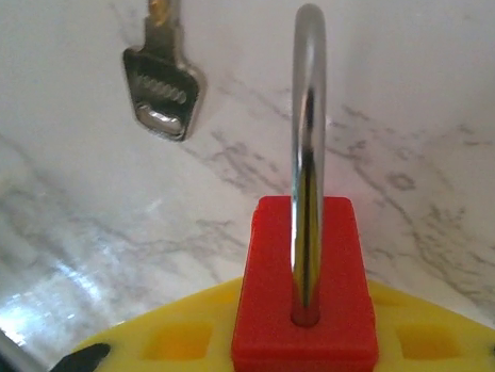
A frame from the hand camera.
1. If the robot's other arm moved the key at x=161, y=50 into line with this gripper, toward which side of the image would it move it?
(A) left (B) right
(B)
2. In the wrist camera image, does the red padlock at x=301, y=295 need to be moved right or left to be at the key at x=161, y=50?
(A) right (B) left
(B)
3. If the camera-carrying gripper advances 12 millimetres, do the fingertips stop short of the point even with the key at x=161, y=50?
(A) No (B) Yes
(B)
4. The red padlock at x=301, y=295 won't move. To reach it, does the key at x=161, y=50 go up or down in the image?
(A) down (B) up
(A)
